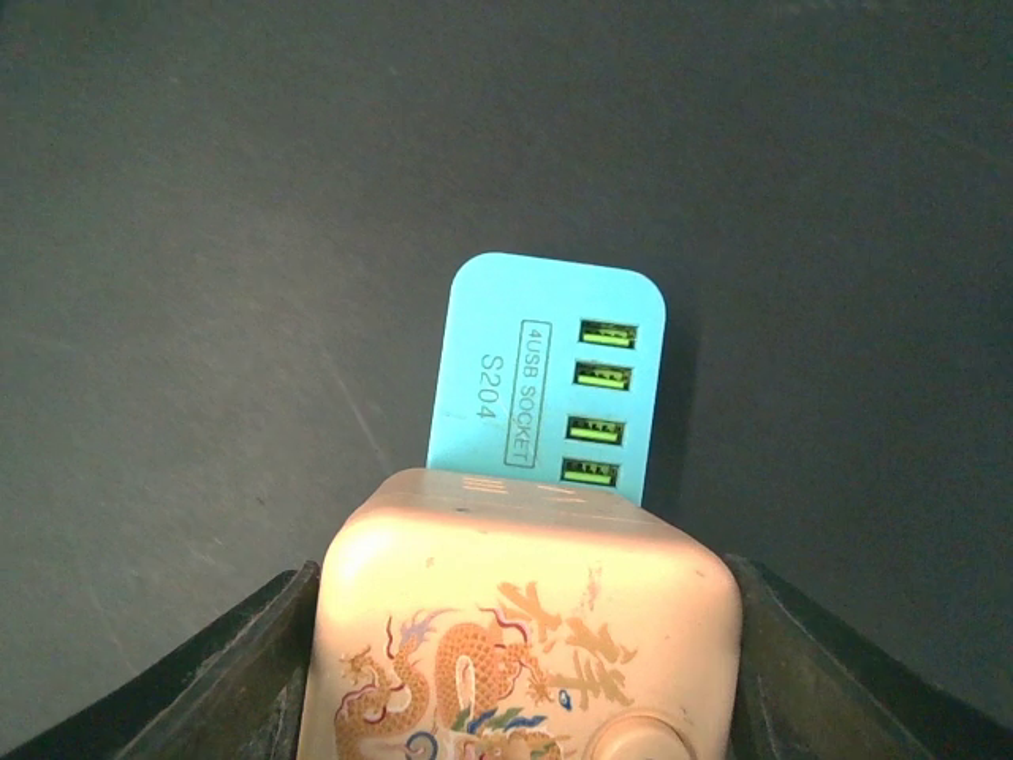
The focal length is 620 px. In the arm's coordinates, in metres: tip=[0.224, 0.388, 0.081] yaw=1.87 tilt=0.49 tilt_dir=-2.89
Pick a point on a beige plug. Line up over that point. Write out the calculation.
Beige plug: at (531, 634)
Going straight down, the gripper lands at: (518, 597)
Gap right in the picture ≈ 0.000 m
Gap up in the picture ≈ 0.001 m
Picture right, in the arm's axes = (cos(yaw), sin(yaw)) = (cos(1.87), sin(1.87)) = (-0.295, 0.956)
Picture up, in the arm's axes = (-sin(yaw), cos(yaw)) = (-0.956, -0.295)
Move = gap right * picture right + gap up * picture up = 0.000 * (-0.295, 0.956) + 0.001 * (-0.956, -0.295) = (-0.001, 0.000) m
Target = tip + move = (0.224, 0.388) + (-0.001, 0.000) = (0.223, 0.388) m
Distance to move = sqrt((-0.001)^2 + 0.000^2) = 0.001 m
Lined up to begin with (within 0.02 m)? 0.001 < 0.02, so yes
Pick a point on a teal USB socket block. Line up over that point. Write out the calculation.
Teal USB socket block: at (546, 380)
Going straight down, the gripper lands at: (518, 597)
Gap right in the picture ≈ 0.008 m
Gap up in the picture ≈ 0.035 m
Picture right, in the arm's axes = (cos(yaw), sin(yaw)) = (cos(1.87), sin(1.87)) = (-0.295, 0.956)
Picture up, in the arm's axes = (-sin(yaw), cos(yaw)) = (-0.956, -0.295)
Move = gap right * picture right + gap up * picture up = 0.008 * (-0.295, 0.956) + 0.035 * (-0.956, -0.295) = (-0.036, -0.003) m
Target = tip + move = (0.224, 0.388) + (-0.036, -0.003) = (0.188, 0.385) m
Distance to move = sqrt((-0.036)^2 + (-0.003)^2) = 0.036 m
Lined up to begin with (within 0.02 m)? 0.036 >= 0.02, so no
